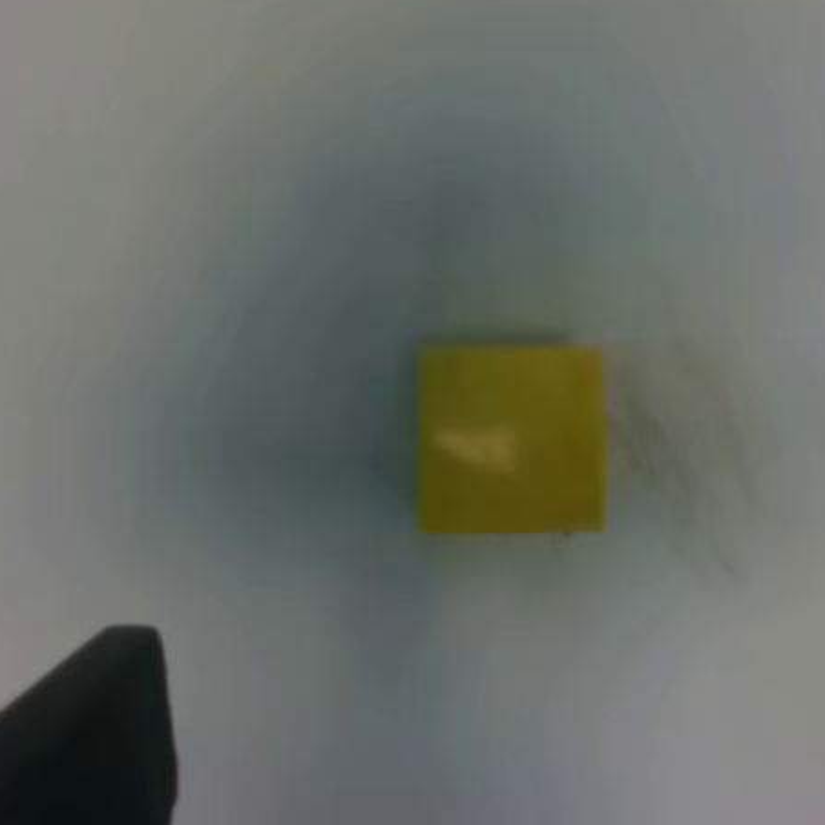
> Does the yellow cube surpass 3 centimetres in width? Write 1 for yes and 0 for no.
1
